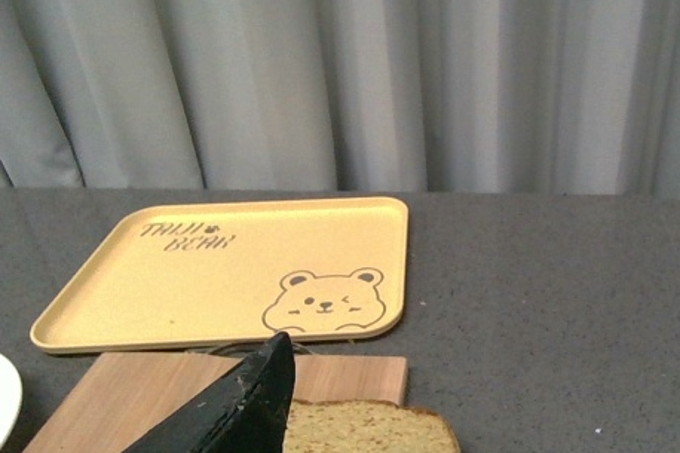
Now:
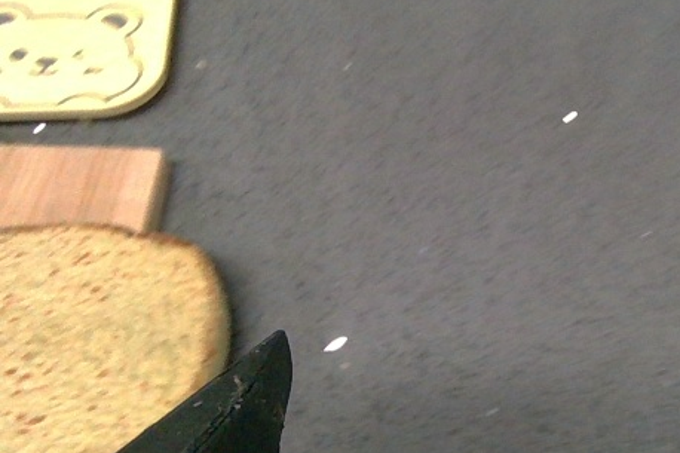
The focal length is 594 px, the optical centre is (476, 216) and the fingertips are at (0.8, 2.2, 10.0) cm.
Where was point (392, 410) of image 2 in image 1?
out of view
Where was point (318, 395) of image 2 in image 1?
out of view
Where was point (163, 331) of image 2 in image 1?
out of view
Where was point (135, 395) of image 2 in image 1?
out of view
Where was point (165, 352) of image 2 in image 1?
out of view
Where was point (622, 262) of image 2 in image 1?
out of view
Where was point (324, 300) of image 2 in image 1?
out of view
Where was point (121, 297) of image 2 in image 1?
[395, 447]
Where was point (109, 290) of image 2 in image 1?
[387, 442]
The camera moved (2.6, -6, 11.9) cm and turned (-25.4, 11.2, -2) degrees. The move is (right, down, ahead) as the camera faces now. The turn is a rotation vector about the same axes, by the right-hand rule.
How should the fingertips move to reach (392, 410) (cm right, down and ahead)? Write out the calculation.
Same point in image 1: out of view, so can't triangulate
Estimated depth ≈ 26.9 cm
Right of the camera = (x − centre x) × depth ÷ focal length = (392 − 476) × 26.9 ÷ 594 = -3.8 cm
Down from the camera = (y − centre y) × depth ÷ focal length = (410 − 216) × 26.9 ÷ 594 = 8.8 cm
From the fingertips = (right, down, depth) − fingertips = (-3.8, 8.8, 26.9) − (0.8, 2.2, 10.0) = (-4.6, 6.6, 16.9) cm
Would closing now pinch that exact spot? no
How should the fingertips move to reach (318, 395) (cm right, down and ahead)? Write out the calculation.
Same point in image 1: out of view, so can't triangulate
Estimated depth ≈ 26.7 cm
Right of the camera = (x − centre x) × depth ÷ focal length = (318 − 476) × 26.7 ÷ 594 = -7.1 cm
Down from the camera = (y − centre y) × depth ÷ focal length = (395 − 216) × 26.7 ÷ 594 = 8.0 cm
From the fingertips = (right, down, depth) − fingertips = (-7.1, 8.0, 26.7) − (0.8, 2.2, 10.0) = (-7.9, 5.8, 16.7) cm
Would closing now pinch that exact spot? no
